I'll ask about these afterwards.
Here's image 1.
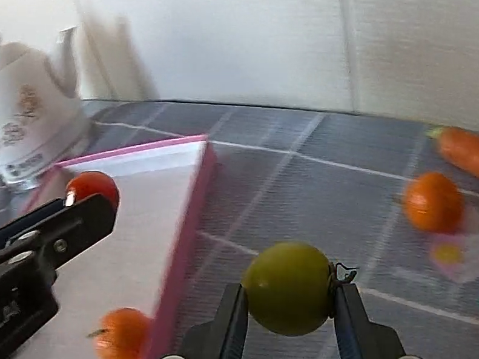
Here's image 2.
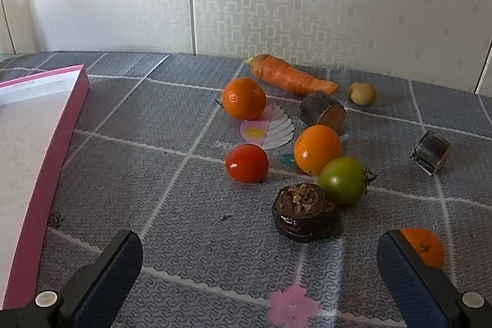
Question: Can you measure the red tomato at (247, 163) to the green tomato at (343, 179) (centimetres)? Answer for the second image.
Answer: That's roughly 6.9 cm.

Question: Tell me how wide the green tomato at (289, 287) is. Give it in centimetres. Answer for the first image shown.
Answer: Probably around 2.8 cm.

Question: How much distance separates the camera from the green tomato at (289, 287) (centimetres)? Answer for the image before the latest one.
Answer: The depth is 11.1 cm.

